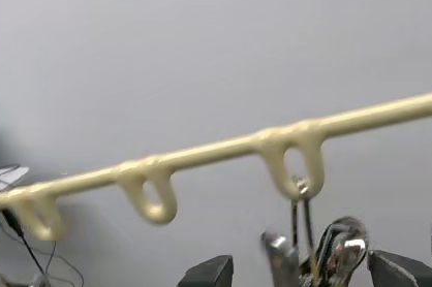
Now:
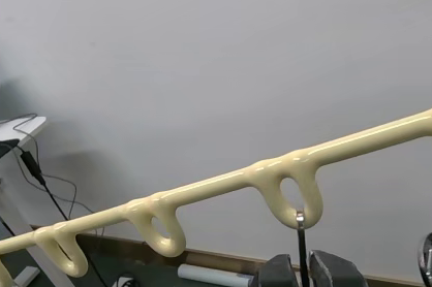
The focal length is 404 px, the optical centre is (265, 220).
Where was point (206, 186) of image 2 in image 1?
moved
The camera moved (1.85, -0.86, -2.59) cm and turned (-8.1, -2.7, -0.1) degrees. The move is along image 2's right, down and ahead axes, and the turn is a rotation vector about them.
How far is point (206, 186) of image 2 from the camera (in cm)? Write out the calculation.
In image 1: it moved, so can't triangulate
Estimated depth ~ 12.6 cm
